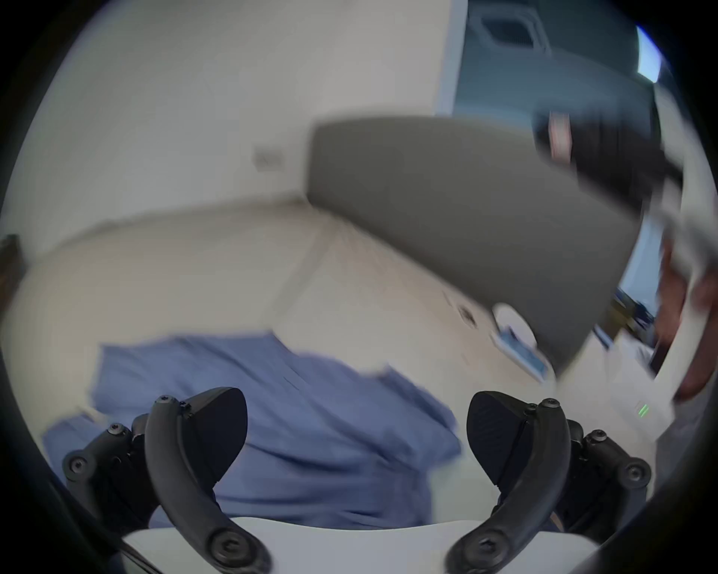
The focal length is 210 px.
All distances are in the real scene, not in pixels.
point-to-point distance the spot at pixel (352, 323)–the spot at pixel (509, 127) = 630 millimetres
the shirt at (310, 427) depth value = 231 millimetres
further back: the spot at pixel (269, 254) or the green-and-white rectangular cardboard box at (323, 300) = green-and-white rectangular cardboard box not visible
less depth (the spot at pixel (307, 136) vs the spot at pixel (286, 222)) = the spot at pixel (286, 222)
